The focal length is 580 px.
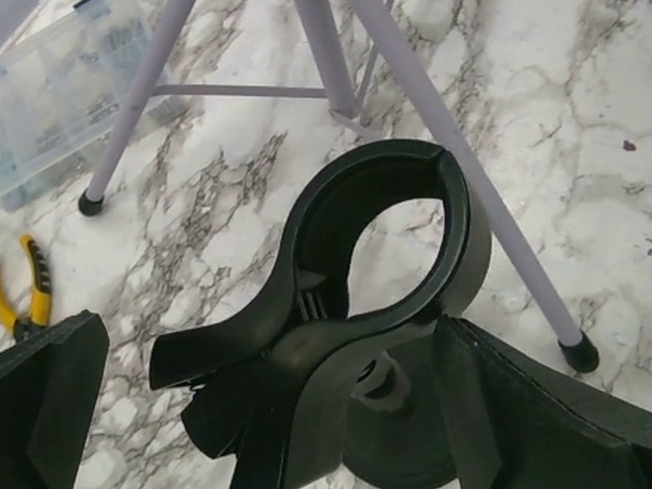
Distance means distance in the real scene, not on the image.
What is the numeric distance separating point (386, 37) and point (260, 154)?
0.746 feet

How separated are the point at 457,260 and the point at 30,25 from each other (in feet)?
2.035

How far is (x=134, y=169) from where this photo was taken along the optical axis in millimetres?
502

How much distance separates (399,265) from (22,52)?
40.6 centimetres

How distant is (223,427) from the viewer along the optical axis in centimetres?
14.2

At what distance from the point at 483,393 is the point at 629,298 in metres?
0.319

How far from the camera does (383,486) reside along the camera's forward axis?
0.369 m

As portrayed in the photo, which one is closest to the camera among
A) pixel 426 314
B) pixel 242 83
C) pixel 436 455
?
pixel 426 314

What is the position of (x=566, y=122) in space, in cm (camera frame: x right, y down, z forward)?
(17.8, -9.0, 44.0)

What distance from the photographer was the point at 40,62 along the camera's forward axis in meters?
0.529

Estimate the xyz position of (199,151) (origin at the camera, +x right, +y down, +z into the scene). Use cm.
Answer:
(-10.9, -7.9, 49.5)

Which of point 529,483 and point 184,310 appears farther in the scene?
point 184,310

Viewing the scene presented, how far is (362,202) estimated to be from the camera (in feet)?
0.509

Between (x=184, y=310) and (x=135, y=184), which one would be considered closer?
(x=184, y=310)

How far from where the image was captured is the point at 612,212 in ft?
1.350

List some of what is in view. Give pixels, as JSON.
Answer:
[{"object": "clear compartment box", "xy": [51, 89]}]

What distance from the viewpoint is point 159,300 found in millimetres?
455

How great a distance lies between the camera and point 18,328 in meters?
0.455
